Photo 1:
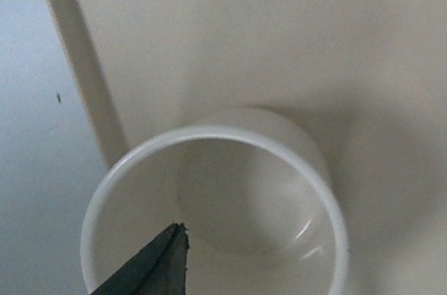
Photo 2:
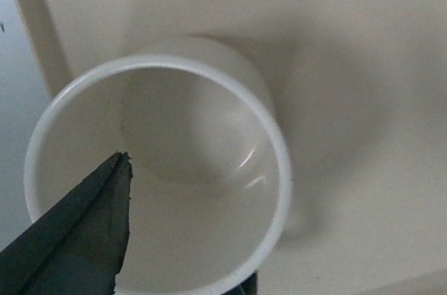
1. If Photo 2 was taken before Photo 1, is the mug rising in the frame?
no
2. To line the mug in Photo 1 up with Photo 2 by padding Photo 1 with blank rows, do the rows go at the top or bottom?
bottom
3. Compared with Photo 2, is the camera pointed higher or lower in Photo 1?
higher
